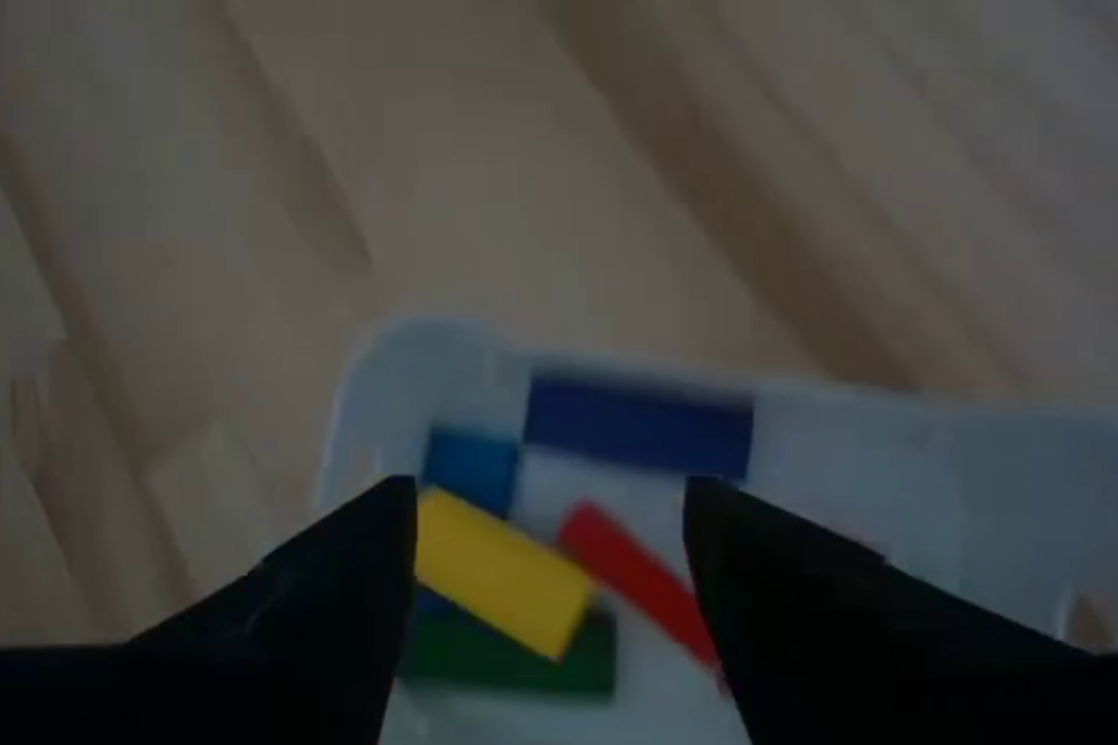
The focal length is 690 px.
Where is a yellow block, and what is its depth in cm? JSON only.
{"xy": [511, 580], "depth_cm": 20.4}
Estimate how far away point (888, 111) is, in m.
0.24
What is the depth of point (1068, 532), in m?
0.21
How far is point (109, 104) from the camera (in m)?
0.32
